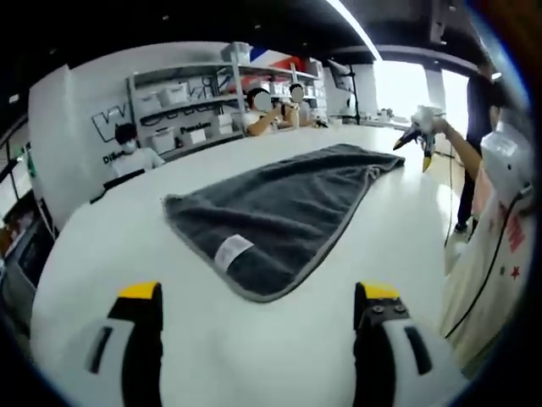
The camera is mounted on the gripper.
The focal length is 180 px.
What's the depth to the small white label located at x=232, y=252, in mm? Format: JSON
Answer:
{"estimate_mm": 212}
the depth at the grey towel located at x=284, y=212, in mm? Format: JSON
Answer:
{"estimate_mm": 283}
